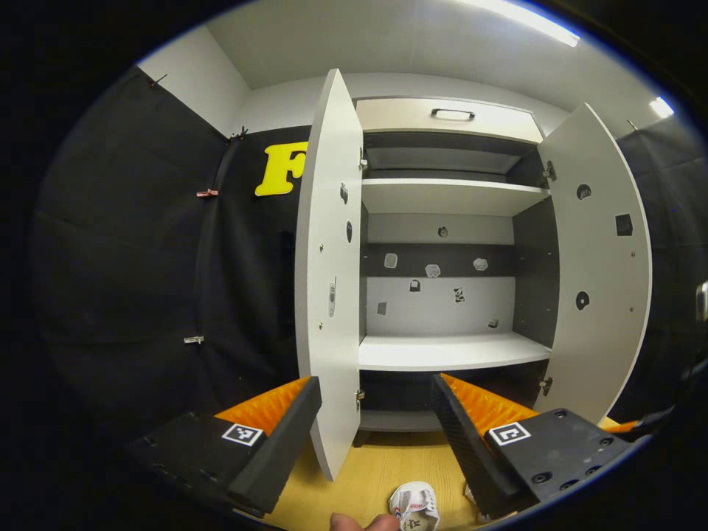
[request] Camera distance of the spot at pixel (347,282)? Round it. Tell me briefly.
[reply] It's roughly 39 cm from the lens.
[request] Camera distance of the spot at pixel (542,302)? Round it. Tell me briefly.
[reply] It's roughly 46 cm from the lens.
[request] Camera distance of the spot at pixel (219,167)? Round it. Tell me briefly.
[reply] It's roughly 97 cm from the lens.
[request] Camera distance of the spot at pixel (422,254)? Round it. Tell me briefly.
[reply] It's roughly 71 cm from the lens.
